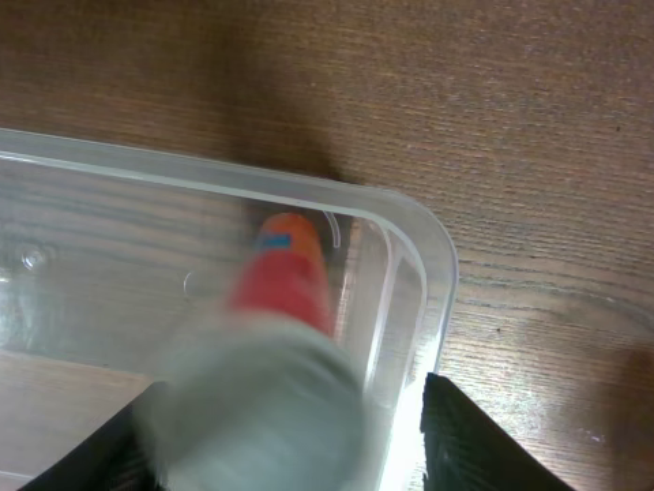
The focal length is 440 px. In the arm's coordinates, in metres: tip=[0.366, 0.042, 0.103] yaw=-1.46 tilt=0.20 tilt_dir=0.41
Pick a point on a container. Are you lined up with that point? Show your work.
Container: pixel (47, 247)
Going straight down, the gripper lands at: (279, 406)
Offset right in the image ≈ -0.120 m
Offset up in the image ≈ 0.003 m
Image right, in the arm's axes = (cos(yaw), sin(yaw)) = (cos(-1.46), sin(-1.46)) = (0.111, -0.994)
Image up, in the arm's axes = (-sin(yaw), cos(yaw)) = (0.994, 0.111)
Move = offset right * image right + offset up * image up = -0.120 * (0.111, -0.994) + 0.003 * (0.994, 0.111) = (-0.010, 0.120) m
New position = tip + move = (0.366, 0.042) + (-0.010, 0.120) = (0.356, 0.162) m
Length of the move = sqrt((-0.010)^2 + 0.120^2) = 0.120 m
Lined up (within 0.02 m)? 0.120 >= 0.02, so no
